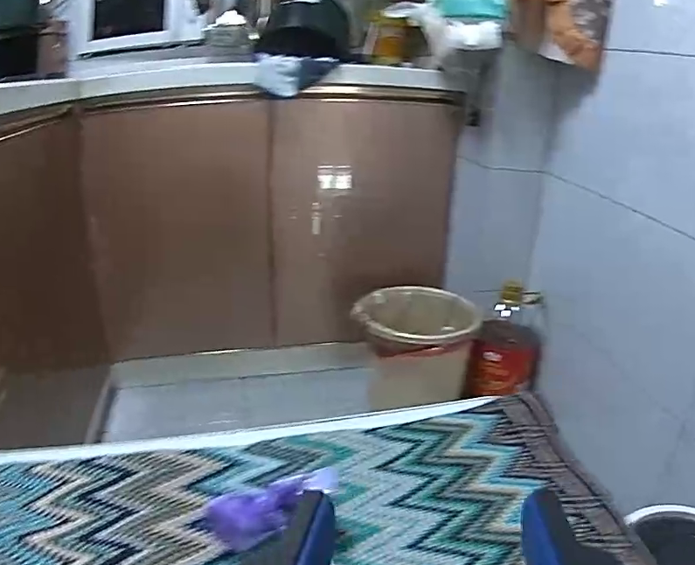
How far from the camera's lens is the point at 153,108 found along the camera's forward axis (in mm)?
1127

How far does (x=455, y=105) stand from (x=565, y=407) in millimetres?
767

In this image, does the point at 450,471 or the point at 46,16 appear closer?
the point at 450,471

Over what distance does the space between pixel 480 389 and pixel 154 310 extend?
831 mm

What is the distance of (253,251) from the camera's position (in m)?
1.30

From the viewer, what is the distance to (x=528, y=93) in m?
1.09

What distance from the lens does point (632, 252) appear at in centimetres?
88.1

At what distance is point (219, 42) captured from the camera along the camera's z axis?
61.26 inches

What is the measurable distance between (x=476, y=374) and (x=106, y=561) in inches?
40.25

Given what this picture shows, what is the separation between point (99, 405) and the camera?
1161mm

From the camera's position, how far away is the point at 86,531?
1.135ft

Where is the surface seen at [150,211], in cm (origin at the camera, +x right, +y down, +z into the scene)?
(-46.7, -17.8, 121.0)

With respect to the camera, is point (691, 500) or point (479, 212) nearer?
point (691, 500)

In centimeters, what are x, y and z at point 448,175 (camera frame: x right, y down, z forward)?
(24.7, -27.5, 132.8)

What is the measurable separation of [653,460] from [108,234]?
126.8cm

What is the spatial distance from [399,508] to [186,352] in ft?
3.55

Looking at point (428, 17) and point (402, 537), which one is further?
point (428, 17)

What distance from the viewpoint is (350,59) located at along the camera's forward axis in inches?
48.32

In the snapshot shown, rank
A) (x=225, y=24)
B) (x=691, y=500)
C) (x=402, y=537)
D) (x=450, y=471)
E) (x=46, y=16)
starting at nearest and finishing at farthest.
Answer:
(x=402, y=537)
(x=450, y=471)
(x=691, y=500)
(x=46, y=16)
(x=225, y=24)

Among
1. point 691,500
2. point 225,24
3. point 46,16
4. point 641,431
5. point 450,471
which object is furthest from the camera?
point 225,24

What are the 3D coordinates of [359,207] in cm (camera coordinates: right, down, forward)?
(2.7, -18.4, 131.4)

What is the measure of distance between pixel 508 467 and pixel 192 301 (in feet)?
3.42

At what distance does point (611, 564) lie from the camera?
0.252 feet
